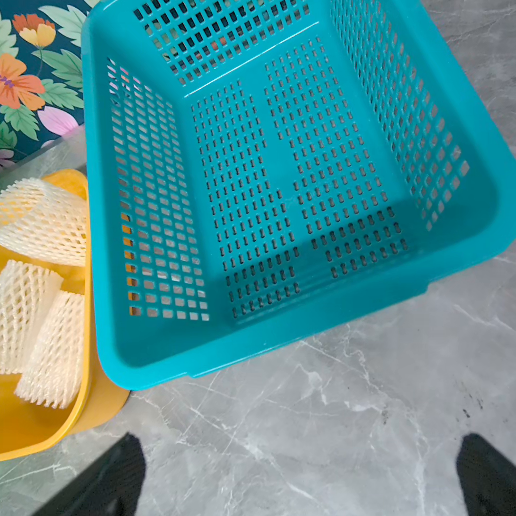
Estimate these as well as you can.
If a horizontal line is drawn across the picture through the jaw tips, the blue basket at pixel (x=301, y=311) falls above it.
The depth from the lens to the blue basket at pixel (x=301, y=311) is 6.8 in.
